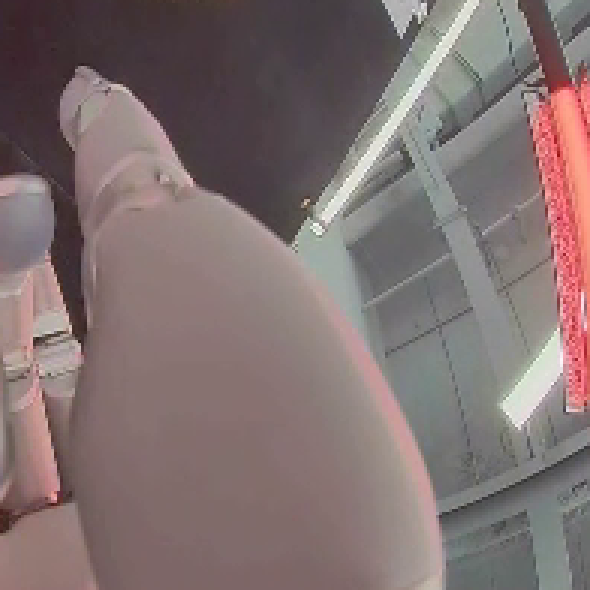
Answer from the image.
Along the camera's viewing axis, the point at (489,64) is 3083 millimeters out.
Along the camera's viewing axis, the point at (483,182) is 3001 millimeters out.
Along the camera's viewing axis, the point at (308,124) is 1195 millimeters out.
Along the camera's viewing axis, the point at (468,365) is 2751 millimeters out.
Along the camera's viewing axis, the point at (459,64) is 3022 millimeters out.
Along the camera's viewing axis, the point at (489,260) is 2834 millimeters out.
